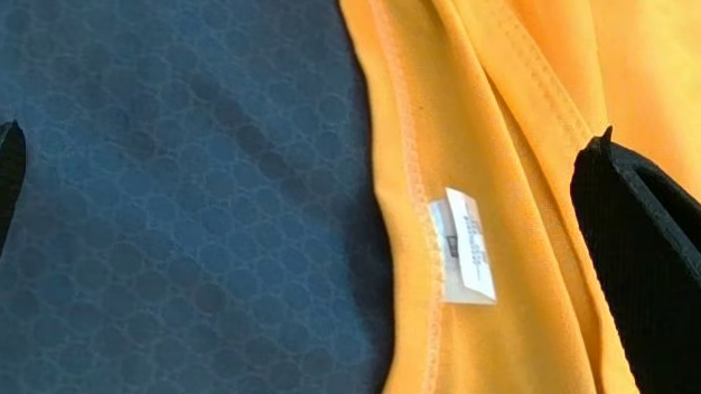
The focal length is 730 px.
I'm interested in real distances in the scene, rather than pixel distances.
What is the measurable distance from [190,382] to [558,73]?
10.9cm

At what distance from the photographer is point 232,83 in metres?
0.177

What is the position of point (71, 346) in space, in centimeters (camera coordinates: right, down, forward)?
(-6.1, 3.3, 15.4)

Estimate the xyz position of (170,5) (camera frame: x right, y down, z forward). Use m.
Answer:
(-0.045, -0.047, 0.174)

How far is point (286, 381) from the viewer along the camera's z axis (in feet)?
0.554

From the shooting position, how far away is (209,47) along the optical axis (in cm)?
17.6

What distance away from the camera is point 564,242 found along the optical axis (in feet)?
0.552

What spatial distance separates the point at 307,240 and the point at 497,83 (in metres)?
0.057

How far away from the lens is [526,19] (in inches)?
6.98

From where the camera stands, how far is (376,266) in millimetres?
183

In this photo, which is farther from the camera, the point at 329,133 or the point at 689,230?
the point at 329,133

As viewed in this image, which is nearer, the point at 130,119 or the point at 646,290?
the point at 646,290

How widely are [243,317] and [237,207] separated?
2.6 centimetres

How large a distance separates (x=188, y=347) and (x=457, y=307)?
0.195 feet

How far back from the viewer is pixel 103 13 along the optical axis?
0.551ft

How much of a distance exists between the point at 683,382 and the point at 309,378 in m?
0.095

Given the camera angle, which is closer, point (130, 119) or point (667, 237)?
point (667, 237)

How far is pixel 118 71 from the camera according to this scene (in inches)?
6.57

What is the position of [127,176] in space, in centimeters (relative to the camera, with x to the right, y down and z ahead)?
(-5.2, -0.5, 16.3)

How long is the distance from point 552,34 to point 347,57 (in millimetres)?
49

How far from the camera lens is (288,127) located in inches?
7.11
